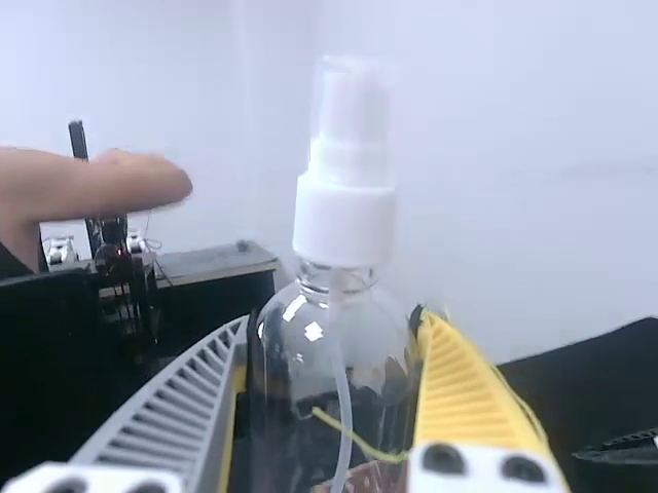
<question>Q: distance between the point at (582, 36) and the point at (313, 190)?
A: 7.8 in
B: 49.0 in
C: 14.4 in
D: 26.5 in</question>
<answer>D</answer>
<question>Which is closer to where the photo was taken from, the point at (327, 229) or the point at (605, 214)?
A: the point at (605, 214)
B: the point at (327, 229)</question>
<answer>B</answer>
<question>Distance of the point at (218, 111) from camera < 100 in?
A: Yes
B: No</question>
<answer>A</answer>
